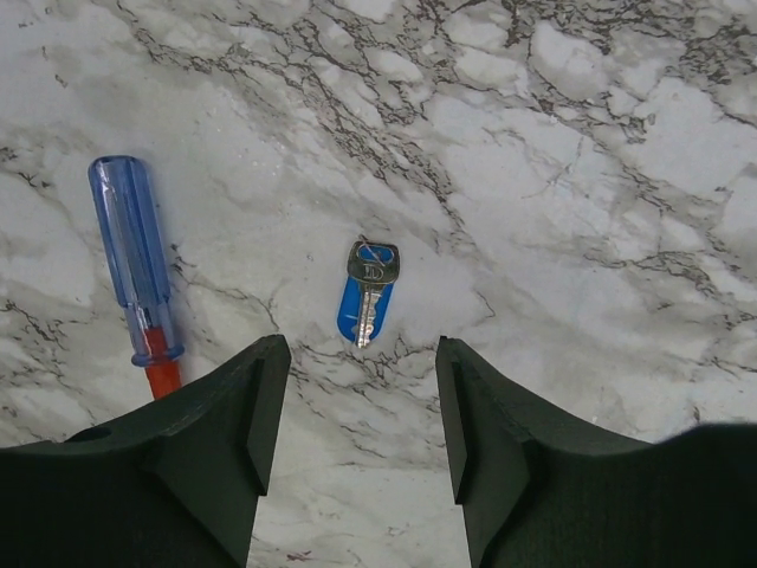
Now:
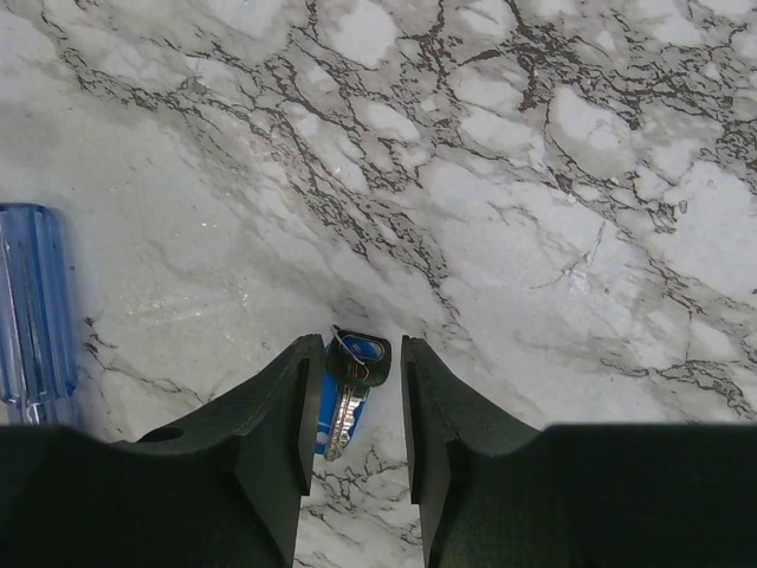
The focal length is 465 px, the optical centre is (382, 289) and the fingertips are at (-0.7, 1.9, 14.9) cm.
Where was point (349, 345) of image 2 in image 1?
[371, 253]
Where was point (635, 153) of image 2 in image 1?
[607, 75]
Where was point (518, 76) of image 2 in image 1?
[503, 16]
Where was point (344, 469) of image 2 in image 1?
[378, 354]
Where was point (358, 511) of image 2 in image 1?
[392, 388]
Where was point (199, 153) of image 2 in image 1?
[246, 105]
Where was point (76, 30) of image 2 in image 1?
[144, 13]
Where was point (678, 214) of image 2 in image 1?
[647, 126]
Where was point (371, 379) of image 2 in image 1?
[386, 278]
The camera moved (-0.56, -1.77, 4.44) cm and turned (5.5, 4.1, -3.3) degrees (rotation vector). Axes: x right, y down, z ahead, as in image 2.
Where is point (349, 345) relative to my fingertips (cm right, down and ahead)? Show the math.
Same point in image 1: (371, 253)
Lens distortion: small
Corrected for the turn = (371, 253) rotated by (-5.5, -4.1, 3.3) degrees = (338, 296)
Parallax in y = 296 - 345 = -49 px
Pixels from centre = 296 - 289 = 7 px
Depth = (focal length × move down - pixels from centre × move ahead) / parallax = (465 × (-1.77) - 7 × 4.44) / (-49) = (-823.05 - 31.08) / (-49) = -854.13 / (-49) = 17.4 cm
Right of the camera = (x - centre x) × depth / focal length = (349 - 382) × 17.4 / 465 = -1.2 cm
Down from the camera = (y - centre y) × depth / focal length = (345 - 289) × 17.4 / 465 = 2.1 cm
From the fingertips = (right, down, depth) - fingertips = (-1.2, 2.1, 17.4) - (-0.7, 1.9, 14.9) = (-0.5, 0.2, 2.5) cm
Between the fingers? no
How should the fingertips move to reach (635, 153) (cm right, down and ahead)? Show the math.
Same point in image 1: (607, 75)
Lens distortion: small
Corrected for the turn = (607, 75) rotated by (-5.5, -4.1, 3.3) degrees = (570, 144)
Parallax in x = 570 - 635 = -65 px
Pixels from centre = 570 - 382 = 188 px
Depth = (focal length × move right - pixels from centre × move ahead) / parallax = (465 × (-0.56) - 188 × 4.44) / (-65) = (-260.4 - 834.72) / (-65) = -1095.12 / (-65) = 16.8 cm
Right of the camera = (x - centre x) × depth / focal length = (635 - 382) × 16.8 / 465 = 9.1 cm
Down from the camera = (y - centre y) × depth / focal length = (153 - 289) × 16.8 / 465 = -4.9 cm
From the fingertips = (right, down, depth) - fingertips = (9.1, -4.9, 16.8) - (-0.7, 1.9, 14.9) = (9.8, -6.8, 1.9) cm
Between the fingers? no
